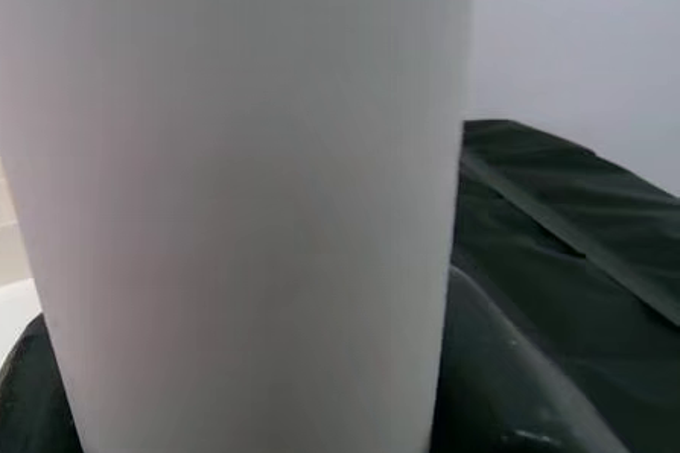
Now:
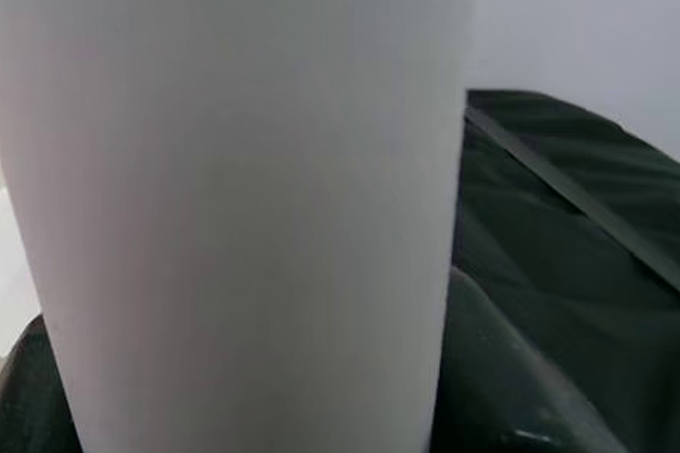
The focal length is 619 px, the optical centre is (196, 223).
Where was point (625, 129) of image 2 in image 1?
[599, 156]
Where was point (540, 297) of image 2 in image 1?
[563, 360]
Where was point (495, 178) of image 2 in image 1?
[490, 223]
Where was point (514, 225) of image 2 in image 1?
[521, 277]
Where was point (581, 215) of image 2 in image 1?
[580, 257]
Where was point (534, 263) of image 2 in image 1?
[549, 320]
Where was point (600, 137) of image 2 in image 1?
[579, 166]
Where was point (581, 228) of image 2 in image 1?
[584, 273]
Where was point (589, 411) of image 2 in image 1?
on the gripper
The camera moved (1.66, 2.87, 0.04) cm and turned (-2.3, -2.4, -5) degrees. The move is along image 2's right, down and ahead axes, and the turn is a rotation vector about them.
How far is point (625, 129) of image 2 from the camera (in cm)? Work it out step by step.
In image 1: (599, 156)
Lens distortion: small
Without the rotation = (599, 156) rotated by (2.3, 2.4, 5) degrees = (644, 166)
Shift in y = 166 - 129 = 37 px
Pixels from centre = 166 - 223 = -57 px
Depth = (focal length · move down - pixels from centre · move ahead) / shift = (619 · 2.87 - (-57) · 0.04) / 37 = (1776.53 - (-2.28)) / 37 = 1778.81 / 37 = 48.1 cm
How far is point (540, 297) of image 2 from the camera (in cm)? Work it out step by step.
In image 1: (563, 360)
Lens distortion: small
Without the rotation = (563, 360) rotated by (2.3, 2.4, 5) degrees = (583, 370)
Shift in y = 370 - 297 = 73 px
Pixels from centre = 370 - 223 = 147 px
Depth = (focal length · move down - pixels from centre · move ahead) / shift = (619 · 2.87 - 147 · 0.04) / 73 = (1776.53 - 5.88) / 73 = 1770.65 / 73 = 24.3 cm
